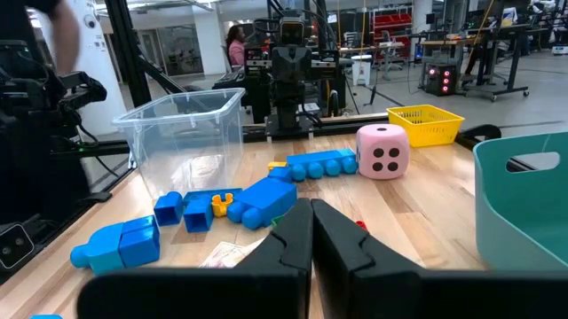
> What's the grasp width for the pink die? Tell me briefly.
The pink die: about 0.085 metres.
> Where along the depth axis is the pink die, counting from the camera? Tell me briefly.
The pink die sits about 0.476 metres away.
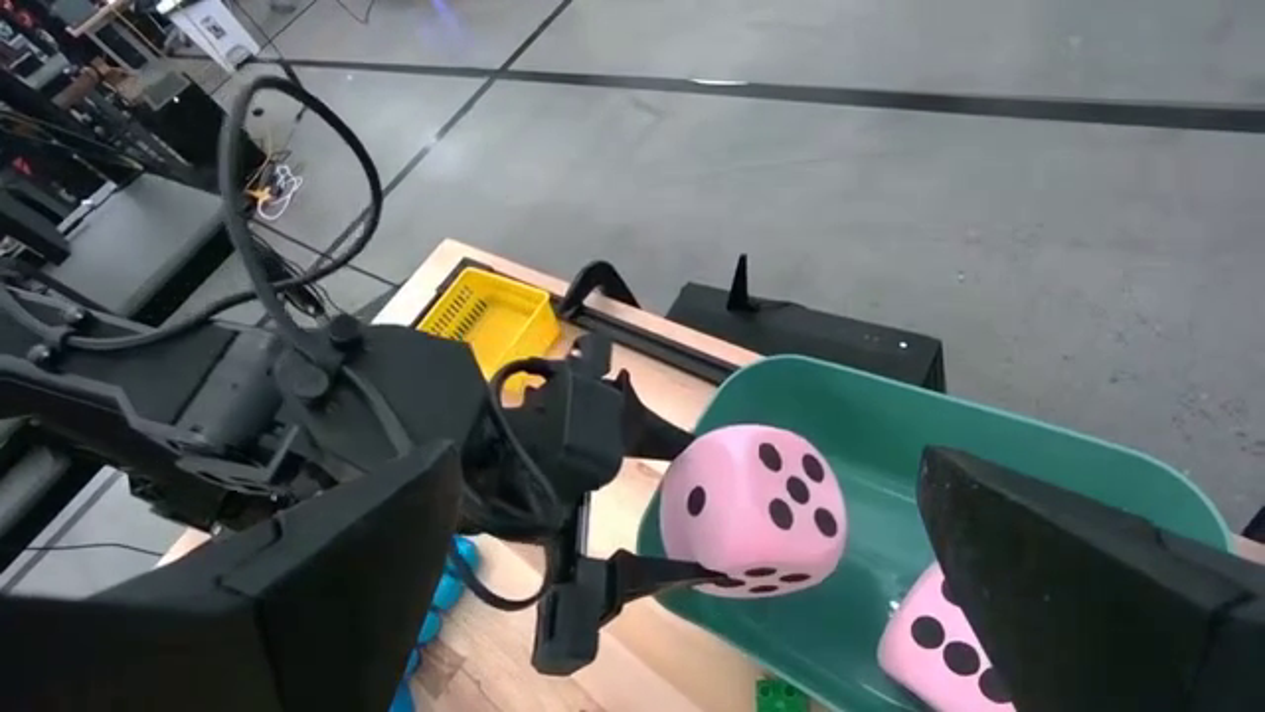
> Where along the depth axis is the yellow tray, counting from the camera? Tell me briefly.
The yellow tray sits about 0.783 metres away.
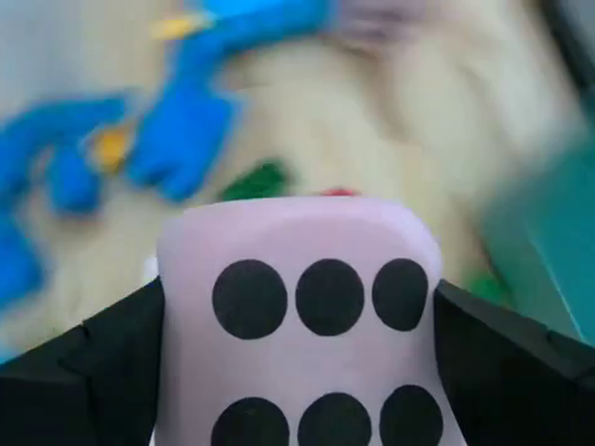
> Where along the depth axis is the small blue block near (73, 179), counting from the camera? Tell me briefly.
The small blue block near (73, 179) sits about 0.320 metres away.
